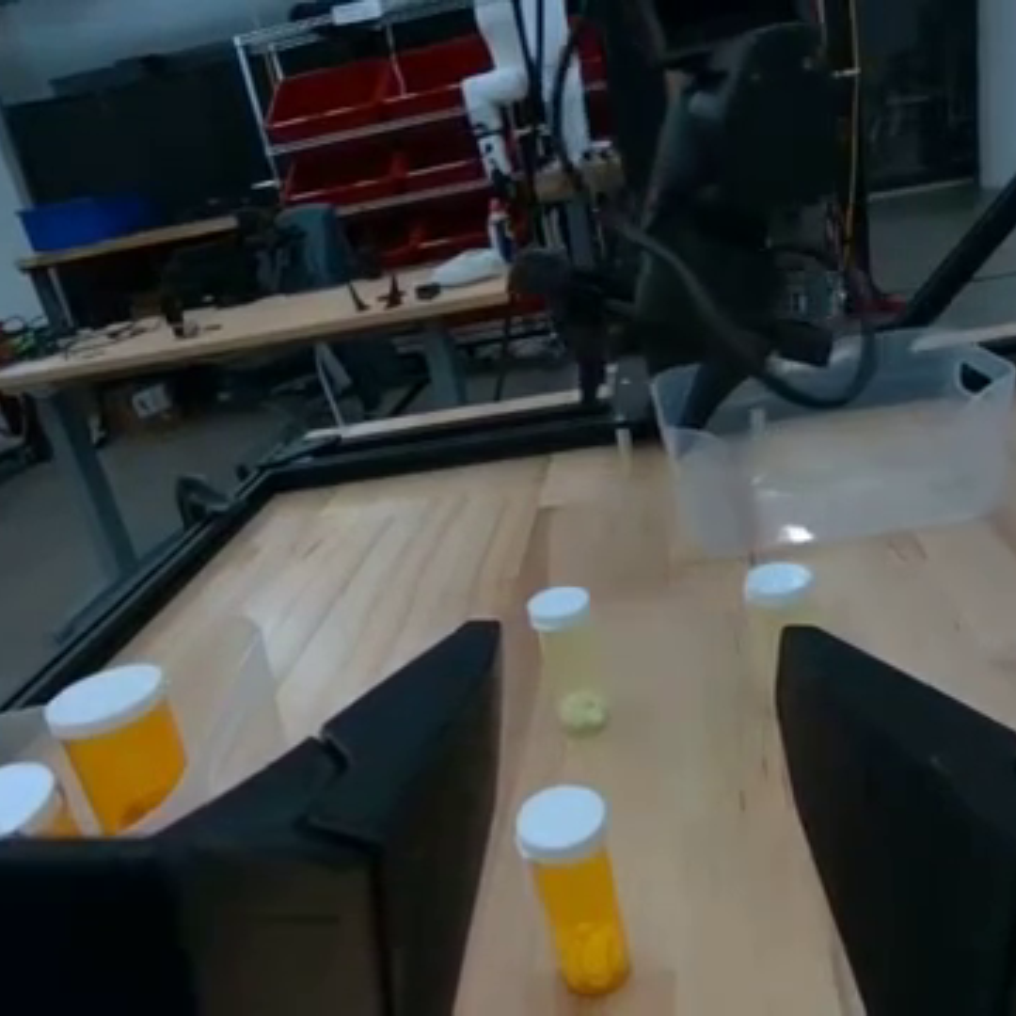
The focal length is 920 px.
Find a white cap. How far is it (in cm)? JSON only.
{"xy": [563, 808], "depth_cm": 26.9}
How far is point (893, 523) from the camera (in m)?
0.523
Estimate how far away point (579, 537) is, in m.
0.596
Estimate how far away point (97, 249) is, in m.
3.335
